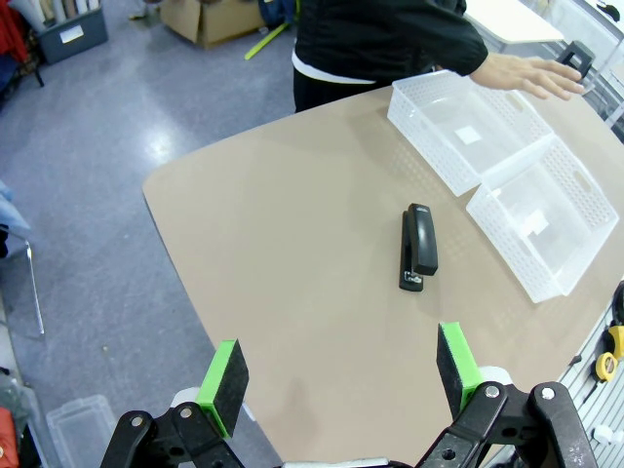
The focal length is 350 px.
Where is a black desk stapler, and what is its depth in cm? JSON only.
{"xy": [419, 249], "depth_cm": 42.5}
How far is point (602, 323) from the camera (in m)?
0.623
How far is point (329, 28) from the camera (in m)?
0.599
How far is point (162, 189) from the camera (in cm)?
47.5
